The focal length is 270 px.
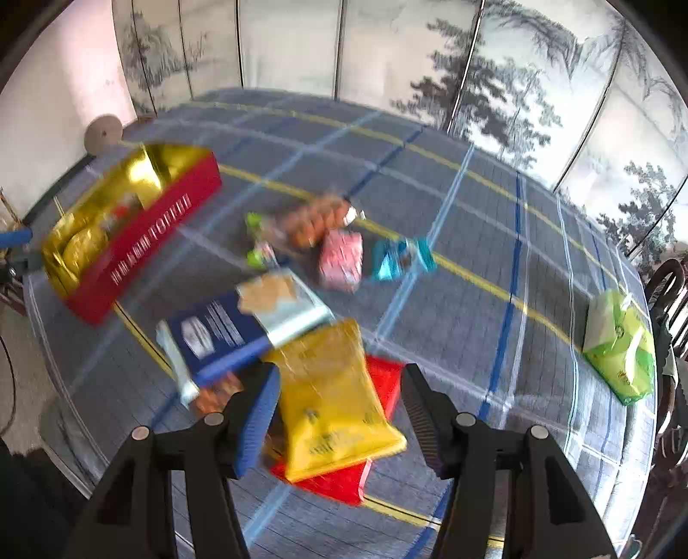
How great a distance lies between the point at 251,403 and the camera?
0.083m

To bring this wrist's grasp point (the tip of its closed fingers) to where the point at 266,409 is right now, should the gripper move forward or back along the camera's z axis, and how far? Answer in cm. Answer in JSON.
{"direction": "back", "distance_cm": 3.8}

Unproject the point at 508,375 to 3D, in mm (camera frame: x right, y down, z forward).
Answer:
(149, 69, 190)

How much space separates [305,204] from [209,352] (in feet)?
0.625

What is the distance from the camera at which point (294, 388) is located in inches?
6.01

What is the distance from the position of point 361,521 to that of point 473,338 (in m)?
0.173

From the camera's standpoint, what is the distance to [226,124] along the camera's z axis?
0.398 metres

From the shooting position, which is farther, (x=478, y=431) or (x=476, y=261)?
(x=476, y=261)

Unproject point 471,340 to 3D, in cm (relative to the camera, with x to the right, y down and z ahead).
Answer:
(11.6, 3.7, 20.6)

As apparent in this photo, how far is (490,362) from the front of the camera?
0.196 metres

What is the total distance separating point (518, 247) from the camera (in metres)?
0.273

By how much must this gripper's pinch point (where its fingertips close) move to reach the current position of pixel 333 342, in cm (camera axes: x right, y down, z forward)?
(-0.5, -0.6, 4.8)

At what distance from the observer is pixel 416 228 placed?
269 millimetres

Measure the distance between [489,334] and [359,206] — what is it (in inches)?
7.46

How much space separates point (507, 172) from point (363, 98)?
2.485ft

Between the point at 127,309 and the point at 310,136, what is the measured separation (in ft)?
1.170

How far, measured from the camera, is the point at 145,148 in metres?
0.274

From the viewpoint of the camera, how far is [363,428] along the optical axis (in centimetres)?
14.0

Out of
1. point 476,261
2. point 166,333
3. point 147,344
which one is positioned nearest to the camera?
point 166,333

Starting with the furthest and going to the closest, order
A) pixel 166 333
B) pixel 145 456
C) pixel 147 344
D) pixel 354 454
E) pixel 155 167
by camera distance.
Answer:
pixel 155 167 > pixel 147 344 > pixel 166 333 > pixel 354 454 > pixel 145 456

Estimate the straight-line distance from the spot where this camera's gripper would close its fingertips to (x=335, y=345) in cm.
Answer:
4.5

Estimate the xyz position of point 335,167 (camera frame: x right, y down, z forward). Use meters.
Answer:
(-0.004, -0.172, 0.319)

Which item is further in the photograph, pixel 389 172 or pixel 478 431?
pixel 389 172

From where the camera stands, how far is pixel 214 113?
1.428ft

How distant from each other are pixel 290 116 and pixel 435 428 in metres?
0.532

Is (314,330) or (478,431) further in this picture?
(314,330)

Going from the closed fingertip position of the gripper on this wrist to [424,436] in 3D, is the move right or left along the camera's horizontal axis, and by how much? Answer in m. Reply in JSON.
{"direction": "right", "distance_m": 0.028}
